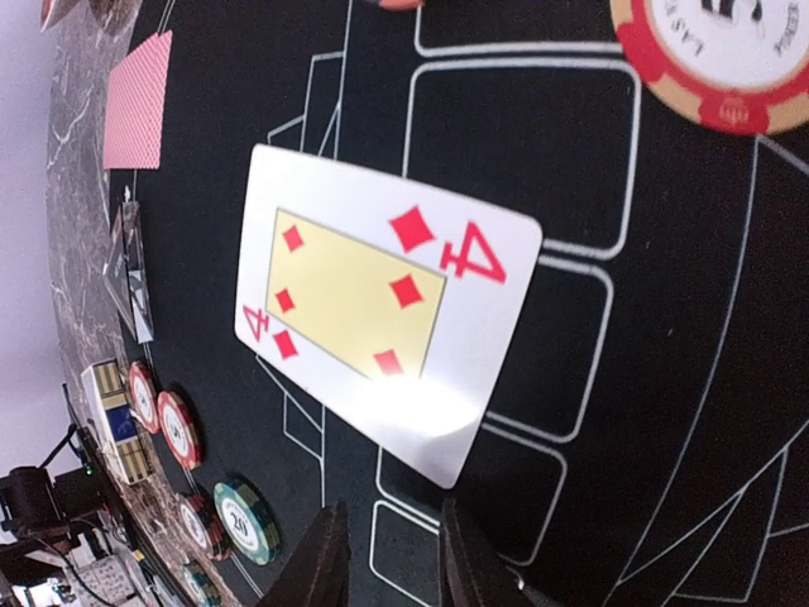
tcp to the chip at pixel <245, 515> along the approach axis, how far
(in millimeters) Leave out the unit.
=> 39
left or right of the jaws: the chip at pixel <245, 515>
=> left
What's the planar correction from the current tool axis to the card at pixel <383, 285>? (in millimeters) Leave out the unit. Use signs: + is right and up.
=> -2, 50
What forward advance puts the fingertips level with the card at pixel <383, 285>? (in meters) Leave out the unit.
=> 0.026
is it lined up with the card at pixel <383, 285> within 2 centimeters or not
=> No.
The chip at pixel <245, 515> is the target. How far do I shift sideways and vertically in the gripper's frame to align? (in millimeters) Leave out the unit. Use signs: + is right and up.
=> -59, -54
